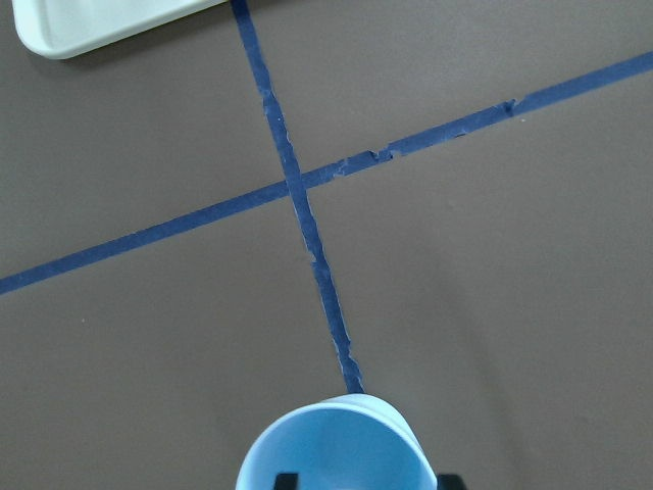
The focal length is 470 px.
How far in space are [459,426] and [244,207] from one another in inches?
6.68

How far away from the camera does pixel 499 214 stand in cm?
25.6

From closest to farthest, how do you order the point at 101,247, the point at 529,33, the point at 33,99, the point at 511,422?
1. the point at 511,422
2. the point at 529,33
3. the point at 101,247
4. the point at 33,99

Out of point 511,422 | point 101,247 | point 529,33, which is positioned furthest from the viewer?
point 101,247

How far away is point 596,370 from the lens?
238mm

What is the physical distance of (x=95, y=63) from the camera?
12.36 inches

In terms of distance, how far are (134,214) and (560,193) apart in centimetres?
24.8

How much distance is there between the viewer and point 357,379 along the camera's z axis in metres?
0.257

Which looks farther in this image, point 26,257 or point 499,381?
point 26,257

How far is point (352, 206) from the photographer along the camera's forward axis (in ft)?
0.888

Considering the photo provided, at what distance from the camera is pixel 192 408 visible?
0.270 metres

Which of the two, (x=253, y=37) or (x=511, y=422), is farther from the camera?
(x=253, y=37)

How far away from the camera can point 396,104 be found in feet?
0.901

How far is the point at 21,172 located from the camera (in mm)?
312

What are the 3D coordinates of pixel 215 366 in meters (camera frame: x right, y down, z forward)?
(-0.064, 0.071, 0.271)

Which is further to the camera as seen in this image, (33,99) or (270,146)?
(33,99)

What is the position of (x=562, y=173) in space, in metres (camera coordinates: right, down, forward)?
(0.126, -0.038, 0.254)

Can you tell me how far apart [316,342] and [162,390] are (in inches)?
3.76

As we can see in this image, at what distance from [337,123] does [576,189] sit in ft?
0.449

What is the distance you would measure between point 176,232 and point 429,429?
0.600 feet

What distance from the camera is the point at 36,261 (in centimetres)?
30.1

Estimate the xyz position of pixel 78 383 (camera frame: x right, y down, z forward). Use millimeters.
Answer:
(-151, 84, 284)

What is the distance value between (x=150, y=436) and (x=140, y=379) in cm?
3.3
